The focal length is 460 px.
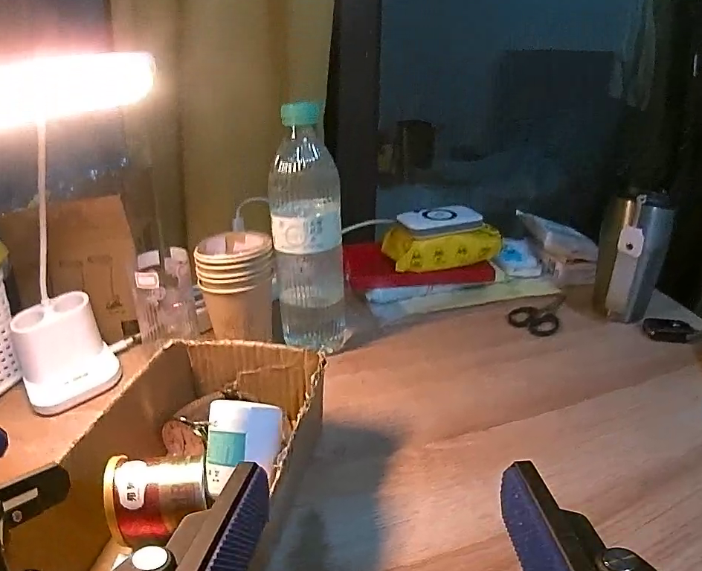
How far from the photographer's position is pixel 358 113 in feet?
2.09

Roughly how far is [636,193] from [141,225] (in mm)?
535

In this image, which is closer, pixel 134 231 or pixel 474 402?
pixel 474 402

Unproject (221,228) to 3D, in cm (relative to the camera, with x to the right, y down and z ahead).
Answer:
(-16.2, -7.4, 56.0)

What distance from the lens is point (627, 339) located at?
448 millimetres

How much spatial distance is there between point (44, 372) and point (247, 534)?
0.40 meters

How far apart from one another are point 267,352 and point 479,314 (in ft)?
0.90

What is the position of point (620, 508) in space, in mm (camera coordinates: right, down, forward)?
(186, 149, 248)

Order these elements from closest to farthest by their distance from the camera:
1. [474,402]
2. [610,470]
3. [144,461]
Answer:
1. [144,461]
2. [610,470]
3. [474,402]

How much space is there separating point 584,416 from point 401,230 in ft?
1.00

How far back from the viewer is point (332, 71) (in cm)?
60.5

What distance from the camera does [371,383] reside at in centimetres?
40.0

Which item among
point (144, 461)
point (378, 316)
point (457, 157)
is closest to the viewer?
point (144, 461)

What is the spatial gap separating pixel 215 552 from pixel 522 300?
521 mm

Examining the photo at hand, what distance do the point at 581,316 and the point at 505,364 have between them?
15.7cm

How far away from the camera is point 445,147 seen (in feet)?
2.33

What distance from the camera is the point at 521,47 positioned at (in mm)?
693

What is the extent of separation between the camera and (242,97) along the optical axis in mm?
502

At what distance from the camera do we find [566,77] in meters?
0.75

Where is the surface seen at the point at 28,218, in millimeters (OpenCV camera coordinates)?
(-323, -78, 375)

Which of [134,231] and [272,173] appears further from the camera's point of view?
[134,231]

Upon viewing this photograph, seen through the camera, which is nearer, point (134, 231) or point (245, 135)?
point (134, 231)

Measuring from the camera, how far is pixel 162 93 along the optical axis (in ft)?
1.58
